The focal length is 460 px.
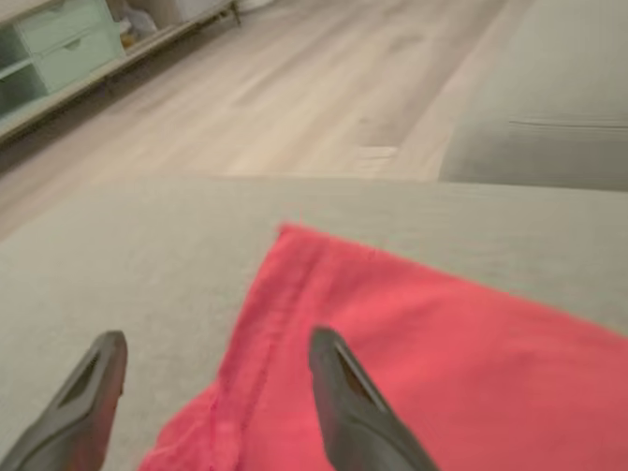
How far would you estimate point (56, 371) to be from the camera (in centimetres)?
22.1

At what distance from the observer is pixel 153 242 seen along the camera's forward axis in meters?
0.324

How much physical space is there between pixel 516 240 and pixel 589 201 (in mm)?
55

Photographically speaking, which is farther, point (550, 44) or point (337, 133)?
point (337, 133)

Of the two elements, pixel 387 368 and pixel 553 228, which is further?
pixel 553 228

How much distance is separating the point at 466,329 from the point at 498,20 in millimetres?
1921

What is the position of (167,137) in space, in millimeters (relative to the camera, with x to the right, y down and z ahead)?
(-515, -351, 1621)

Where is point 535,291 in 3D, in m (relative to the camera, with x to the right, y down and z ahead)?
(0.093, 0.025, 0.218)

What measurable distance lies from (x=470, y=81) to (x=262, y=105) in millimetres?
630

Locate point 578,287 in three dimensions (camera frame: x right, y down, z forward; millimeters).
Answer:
(109, 23, 218)

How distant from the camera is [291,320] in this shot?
15.1 centimetres

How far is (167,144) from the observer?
5.120 ft

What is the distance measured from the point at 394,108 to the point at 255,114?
46.3 centimetres

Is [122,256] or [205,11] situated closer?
[122,256]

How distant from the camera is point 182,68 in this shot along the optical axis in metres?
2.361

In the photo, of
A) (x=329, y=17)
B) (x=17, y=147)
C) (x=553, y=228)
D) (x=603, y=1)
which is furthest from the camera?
(x=329, y=17)

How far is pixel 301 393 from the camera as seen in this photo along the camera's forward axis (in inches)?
5.38

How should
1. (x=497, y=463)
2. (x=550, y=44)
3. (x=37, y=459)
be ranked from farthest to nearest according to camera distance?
(x=550, y=44), (x=497, y=463), (x=37, y=459)

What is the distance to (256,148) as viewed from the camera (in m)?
1.373

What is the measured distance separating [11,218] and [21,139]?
927mm

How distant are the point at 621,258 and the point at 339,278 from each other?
0.145m

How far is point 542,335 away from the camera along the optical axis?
0.147 m

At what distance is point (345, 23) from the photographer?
7.439ft
